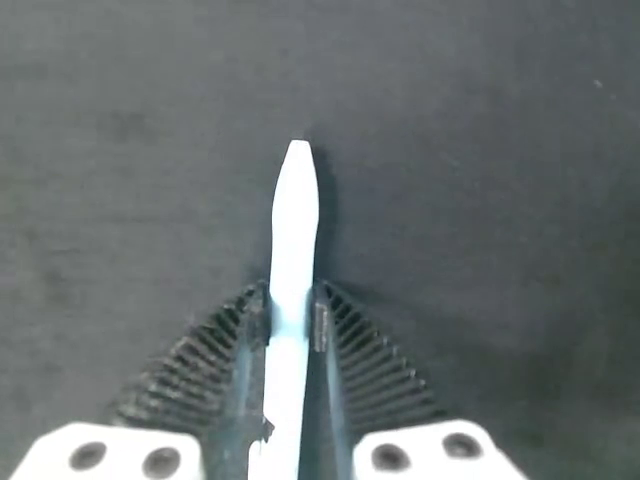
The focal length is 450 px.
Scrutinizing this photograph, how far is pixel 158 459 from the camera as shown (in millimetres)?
75

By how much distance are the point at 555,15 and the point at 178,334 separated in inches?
4.95

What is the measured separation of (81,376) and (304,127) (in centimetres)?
9.9

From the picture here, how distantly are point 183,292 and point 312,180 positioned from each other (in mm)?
48

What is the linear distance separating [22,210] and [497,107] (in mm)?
125

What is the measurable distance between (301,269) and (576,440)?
3.98 inches

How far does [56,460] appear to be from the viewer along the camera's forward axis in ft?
0.24

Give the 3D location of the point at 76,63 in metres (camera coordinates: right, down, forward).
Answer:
(-0.057, -0.041, 0.110)

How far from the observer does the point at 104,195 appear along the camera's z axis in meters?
0.12

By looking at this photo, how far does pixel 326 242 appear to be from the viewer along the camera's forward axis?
121 mm

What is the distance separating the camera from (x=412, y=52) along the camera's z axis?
0.351 ft

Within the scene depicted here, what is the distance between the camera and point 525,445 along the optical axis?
13.9 cm

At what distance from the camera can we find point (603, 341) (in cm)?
12.8

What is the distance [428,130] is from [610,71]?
44mm

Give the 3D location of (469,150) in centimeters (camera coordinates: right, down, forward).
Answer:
(3.9, -2.1, 11.4)

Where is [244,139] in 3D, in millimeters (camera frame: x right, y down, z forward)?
(-17, -24, 114)

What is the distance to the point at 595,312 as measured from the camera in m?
0.13

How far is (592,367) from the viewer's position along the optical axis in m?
0.13
